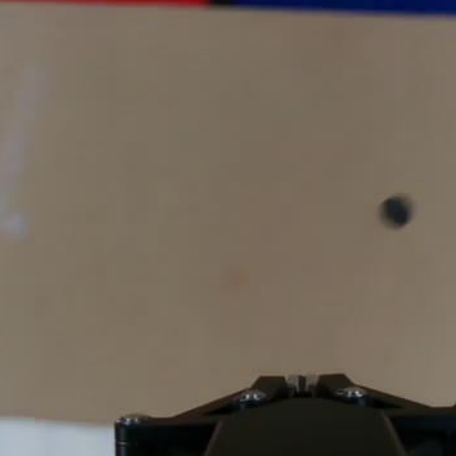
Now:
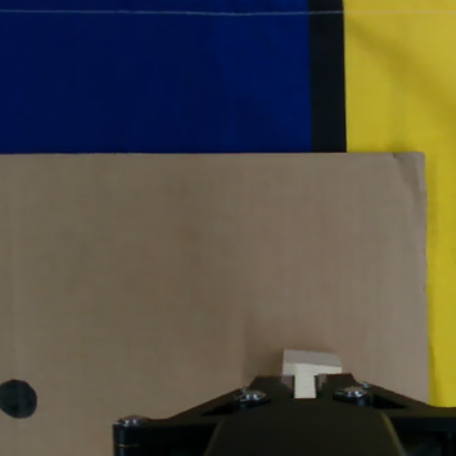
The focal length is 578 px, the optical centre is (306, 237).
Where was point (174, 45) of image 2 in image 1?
out of view
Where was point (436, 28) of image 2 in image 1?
out of view
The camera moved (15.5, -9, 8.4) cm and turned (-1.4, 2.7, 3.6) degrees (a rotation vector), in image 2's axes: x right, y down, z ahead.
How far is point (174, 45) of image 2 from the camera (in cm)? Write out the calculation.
Match in image 1: out of view, so can't triangulate
Estimated depth ≈ 32.2 cm
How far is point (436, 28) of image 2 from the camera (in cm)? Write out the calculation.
Match in image 1: out of view, so can't triangulate
Estimated depth ≈ 32.8 cm
